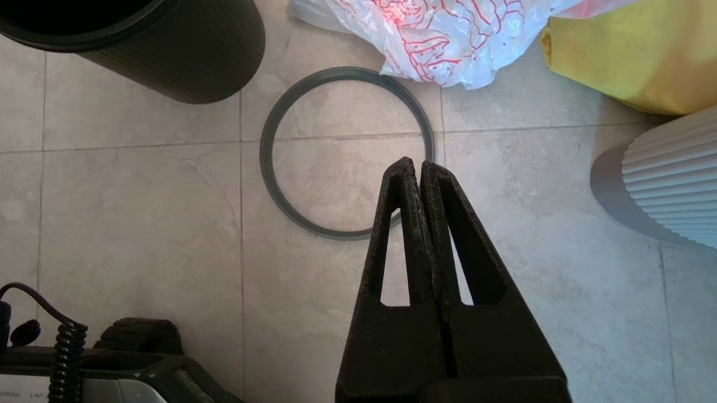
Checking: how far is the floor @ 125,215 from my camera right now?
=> Maybe 64.7 cm.
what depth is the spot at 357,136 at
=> It's about 62.3 cm away.
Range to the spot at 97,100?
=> It's 65.7 cm away.
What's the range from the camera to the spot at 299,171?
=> Looks like 62.9 cm.
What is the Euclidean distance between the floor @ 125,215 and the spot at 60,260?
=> It's about 11.7 cm.
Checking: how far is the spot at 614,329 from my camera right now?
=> Depth: 57.7 cm.
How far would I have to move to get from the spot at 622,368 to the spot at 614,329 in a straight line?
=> Approximately 5.5 cm.
